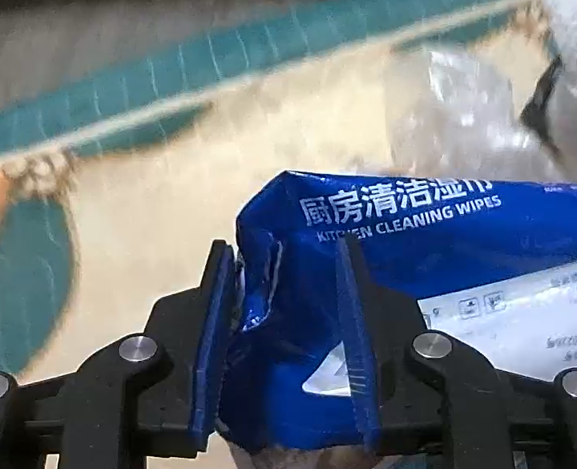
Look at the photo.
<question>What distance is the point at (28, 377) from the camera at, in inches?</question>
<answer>8.6</answer>
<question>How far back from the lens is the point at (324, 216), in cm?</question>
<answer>12.2</answer>
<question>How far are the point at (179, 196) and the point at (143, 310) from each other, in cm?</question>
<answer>6.3</answer>
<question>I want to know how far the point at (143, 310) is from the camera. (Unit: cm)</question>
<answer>23.2</answer>
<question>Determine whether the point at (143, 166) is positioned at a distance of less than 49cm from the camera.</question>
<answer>yes</answer>
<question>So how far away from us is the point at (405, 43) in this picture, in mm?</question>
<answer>272</answer>
